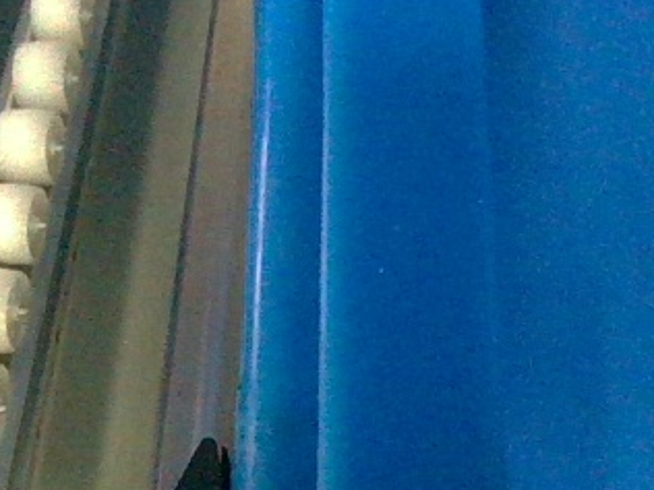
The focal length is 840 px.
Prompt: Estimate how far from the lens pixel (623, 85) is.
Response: 266mm

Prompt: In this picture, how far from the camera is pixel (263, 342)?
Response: 83mm

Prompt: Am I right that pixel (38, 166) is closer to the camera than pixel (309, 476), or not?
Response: no

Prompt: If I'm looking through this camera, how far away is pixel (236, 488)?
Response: 83mm

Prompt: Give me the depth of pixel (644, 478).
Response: 229mm

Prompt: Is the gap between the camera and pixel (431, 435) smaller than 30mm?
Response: no

